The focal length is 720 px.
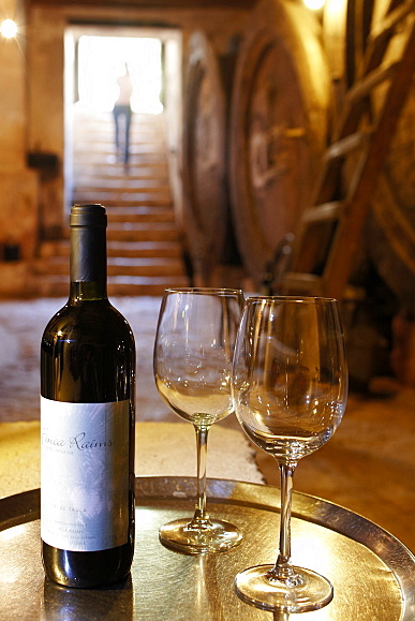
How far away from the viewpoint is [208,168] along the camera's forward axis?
6.12 metres

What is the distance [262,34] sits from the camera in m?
4.49

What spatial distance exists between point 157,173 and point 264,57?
5.50m

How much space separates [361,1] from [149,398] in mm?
2121

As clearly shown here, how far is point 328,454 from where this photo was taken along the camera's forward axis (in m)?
2.57

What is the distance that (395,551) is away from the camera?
74 centimetres

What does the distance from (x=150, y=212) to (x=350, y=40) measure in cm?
548

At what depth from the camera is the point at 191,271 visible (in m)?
7.65

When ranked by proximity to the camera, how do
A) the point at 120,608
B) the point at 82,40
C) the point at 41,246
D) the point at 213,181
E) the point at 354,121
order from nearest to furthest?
1. the point at 120,608
2. the point at 354,121
3. the point at 213,181
4. the point at 41,246
5. the point at 82,40

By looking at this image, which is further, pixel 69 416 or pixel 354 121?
pixel 354 121

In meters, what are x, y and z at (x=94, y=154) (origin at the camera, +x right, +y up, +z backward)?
(-1.68, 2.32, -10.59)

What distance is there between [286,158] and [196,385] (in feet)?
11.8

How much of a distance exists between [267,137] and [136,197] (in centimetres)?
488

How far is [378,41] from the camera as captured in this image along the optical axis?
119 inches

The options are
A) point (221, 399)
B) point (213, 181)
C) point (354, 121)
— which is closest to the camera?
point (221, 399)

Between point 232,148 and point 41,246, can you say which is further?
point 41,246

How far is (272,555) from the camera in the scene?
2.40 ft

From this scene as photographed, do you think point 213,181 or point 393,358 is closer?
point 393,358

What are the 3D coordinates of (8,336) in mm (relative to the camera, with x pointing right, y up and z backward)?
(-1250, -159, -4505)

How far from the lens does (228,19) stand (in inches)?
330

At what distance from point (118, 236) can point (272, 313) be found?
7.70 metres

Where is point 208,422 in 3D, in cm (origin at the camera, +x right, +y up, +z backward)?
(0, -12, -80)

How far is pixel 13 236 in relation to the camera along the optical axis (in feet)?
26.0
